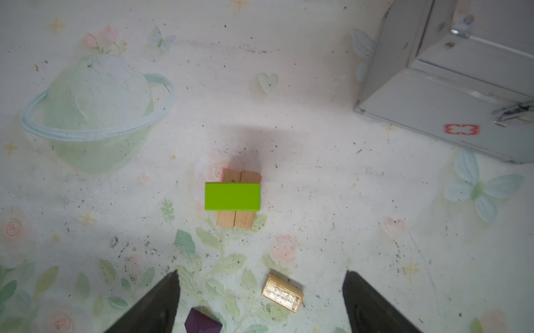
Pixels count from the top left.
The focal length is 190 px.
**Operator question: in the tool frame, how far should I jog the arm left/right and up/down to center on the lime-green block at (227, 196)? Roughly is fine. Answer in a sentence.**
The gripper should go 0.03 meters to the left and 0.02 meters down.

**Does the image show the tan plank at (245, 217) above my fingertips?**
Yes.

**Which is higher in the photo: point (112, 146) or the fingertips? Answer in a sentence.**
In the photo, point (112, 146) appears higher than the fingertips.

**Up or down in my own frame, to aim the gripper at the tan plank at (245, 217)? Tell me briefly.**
Shift down.

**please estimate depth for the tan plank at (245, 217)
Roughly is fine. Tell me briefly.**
Approximately 0.26 meters.

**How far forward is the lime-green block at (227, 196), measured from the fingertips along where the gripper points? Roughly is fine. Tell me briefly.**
0.11 meters.

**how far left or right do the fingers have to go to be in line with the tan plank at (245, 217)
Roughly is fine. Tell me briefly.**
It comes to 0.02 meters to the left.

